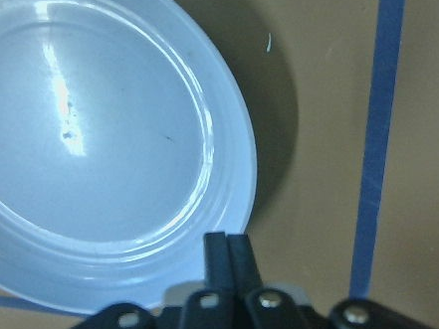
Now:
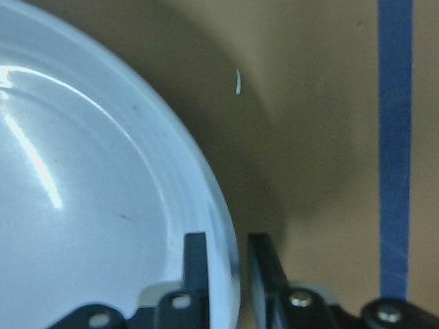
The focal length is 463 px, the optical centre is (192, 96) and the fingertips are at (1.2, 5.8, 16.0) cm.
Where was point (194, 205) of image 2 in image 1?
[225, 133]
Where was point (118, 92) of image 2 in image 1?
[180, 41]
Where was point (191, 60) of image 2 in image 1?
[236, 22]
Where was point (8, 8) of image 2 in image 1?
out of view
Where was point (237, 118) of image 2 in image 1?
[265, 70]
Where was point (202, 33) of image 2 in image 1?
[247, 2]
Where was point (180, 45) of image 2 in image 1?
[230, 9]
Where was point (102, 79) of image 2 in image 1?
[168, 28]
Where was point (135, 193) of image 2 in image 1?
[180, 121]
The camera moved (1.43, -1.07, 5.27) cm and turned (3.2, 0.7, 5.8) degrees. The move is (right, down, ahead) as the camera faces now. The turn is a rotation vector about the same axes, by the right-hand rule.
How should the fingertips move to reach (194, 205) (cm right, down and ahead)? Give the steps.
Match in image 1: (225, 133)
Lens distortion: small
With the camera's turn undone = (225, 133) rotated by (-3.2, -0.7, -5.8) degrees = (224, 156)
Parallax in y = 156 - 205 = -49 px
Pixels from centre = 156 - 96 = 60 px
Depth = (focal length * move down - pixels from centre * move ahead) / parallax = (463 * (-1.07) - 60 * 5.27) / (-49) = (-495.41 - 316.2) / (-49) = -811.61 / (-49) = 16.6 cm
Right of the camera = (x - centre x) * depth / focal length = (194 - 192) * 16.6 / 463 = 0.1 cm
Down from the camera = (y - centre y) * depth / focal length = (205 - 96) * 16.6 / 463 = 3.9 cm
From the fingertips = (right, down, depth) - fingertips = (0.1, 3.9, 16.6) - (1.2, 5.8, 16.0) = (-1.1, -1.9, 0.6) cm
Is that point where the fingertips would close? no
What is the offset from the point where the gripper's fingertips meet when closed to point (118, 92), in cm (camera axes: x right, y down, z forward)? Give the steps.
Match in image 1: (180, 41)
Lens distortion: small
With the camera's turn undone = (180, 41) rotated by (-3.2, -0.7, -5.8) degrees = (170, 69)
Parallax in x = 170 - 118 = 52 px
Pixels from centre = 170 - 192 = -22 px
Depth = (focal length * move right - pixels from centre * move ahead) / parallax = (463 * 1.43 - (-22) * 5.27) / 52 = (662.09 - (-115.94)) / 52 = 778.03 / 52 = 15.0 cm
Right of the camera = (x - centre x) * depth / focal length = (118 - 192) * 15.0 / 463 = -2.4 cm
Down from the camera = (y - centre y) * depth / focal length = (92 - 96) * 15.0 / 463 = -0.1 cm
From the fingertips = (right, down, depth) - fingertips = (-2.4, -0.1, 15.0) - (1.2, 5.8, 16.0) = (-3.6, -5.9, -1.0) cm
Is that point where the fingertips would close? no
